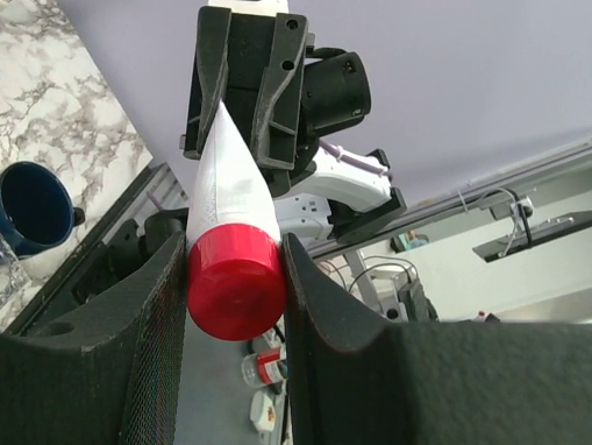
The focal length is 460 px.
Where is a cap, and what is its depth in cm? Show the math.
Position in the image: (235, 272)
Opposite edges: (236, 224), (236, 340)
Size in pixels = 340 - 224 = 116 px
Physical size ≈ 3.2 cm
Depth = focal length · physical size / size in pixels = 460 · 3.2 / 116 = 12.7 cm
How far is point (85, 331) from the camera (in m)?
0.07
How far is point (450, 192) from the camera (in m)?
0.85
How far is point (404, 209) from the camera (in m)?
0.60
